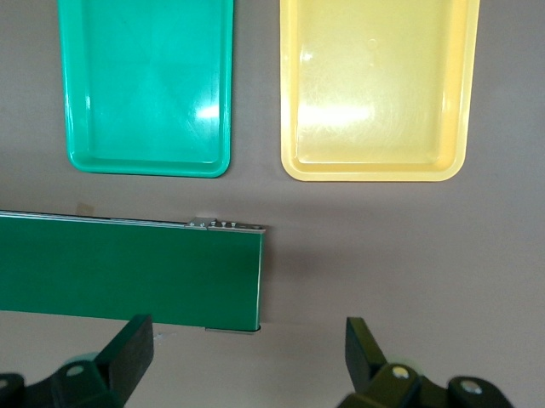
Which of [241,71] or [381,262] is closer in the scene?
[241,71]

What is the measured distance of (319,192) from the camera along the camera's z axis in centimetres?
51.7

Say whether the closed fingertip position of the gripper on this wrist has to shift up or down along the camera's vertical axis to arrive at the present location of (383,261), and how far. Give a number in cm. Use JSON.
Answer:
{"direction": "down", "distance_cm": 3.0}

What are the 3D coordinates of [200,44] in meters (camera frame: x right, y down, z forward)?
(-0.110, -0.240, 0.487)

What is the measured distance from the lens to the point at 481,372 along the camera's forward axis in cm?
55.4

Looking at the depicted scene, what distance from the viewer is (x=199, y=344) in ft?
1.88

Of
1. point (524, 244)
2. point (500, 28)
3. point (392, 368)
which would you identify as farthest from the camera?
point (524, 244)

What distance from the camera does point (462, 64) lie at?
452 millimetres

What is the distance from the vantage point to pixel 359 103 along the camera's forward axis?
0.49 m

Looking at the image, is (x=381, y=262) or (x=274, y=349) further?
(x=274, y=349)

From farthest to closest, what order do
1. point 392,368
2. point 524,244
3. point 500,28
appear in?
1. point 524,244
2. point 500,28
3. point 392,368

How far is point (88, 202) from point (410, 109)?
0.53 metres

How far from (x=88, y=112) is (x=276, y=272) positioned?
0.39m

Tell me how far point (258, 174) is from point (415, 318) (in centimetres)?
35.1

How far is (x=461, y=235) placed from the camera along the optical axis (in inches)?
20.34

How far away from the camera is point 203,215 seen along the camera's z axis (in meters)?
0.53

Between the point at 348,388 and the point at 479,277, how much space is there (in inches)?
11.38

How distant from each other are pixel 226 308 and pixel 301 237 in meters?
0.16

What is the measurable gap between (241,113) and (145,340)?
41.2cm

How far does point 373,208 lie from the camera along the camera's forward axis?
517 millimetres

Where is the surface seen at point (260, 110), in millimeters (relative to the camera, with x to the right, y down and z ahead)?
(-22, -144, 501)

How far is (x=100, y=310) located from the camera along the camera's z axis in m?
0.49

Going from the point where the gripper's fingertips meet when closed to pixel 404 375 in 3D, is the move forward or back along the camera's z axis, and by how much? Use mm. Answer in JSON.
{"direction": "back", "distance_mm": 61}

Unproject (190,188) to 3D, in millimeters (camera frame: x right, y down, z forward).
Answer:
(-135, -28, 527)

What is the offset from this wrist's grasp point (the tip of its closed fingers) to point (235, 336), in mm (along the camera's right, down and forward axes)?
(-57, 166, 402)

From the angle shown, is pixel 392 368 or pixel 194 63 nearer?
pixel 392 368

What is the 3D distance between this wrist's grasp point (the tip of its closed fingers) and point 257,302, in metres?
0.33
